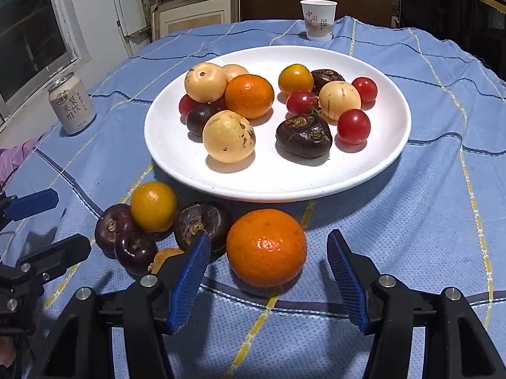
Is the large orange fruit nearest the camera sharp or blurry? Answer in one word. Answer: Sharp
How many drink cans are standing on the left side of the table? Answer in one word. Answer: One
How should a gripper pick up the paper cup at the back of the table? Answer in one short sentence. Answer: Grip it lightly around the sides so that it doesn't get crushed.
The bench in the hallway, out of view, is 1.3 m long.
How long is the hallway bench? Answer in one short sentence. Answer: The hallway bench is 1.3 m long.
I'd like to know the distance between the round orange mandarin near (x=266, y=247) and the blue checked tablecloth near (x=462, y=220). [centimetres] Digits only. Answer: 15.8
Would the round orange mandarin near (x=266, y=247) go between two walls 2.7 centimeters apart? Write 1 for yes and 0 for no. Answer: 0
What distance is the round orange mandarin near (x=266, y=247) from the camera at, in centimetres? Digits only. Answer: 11.5
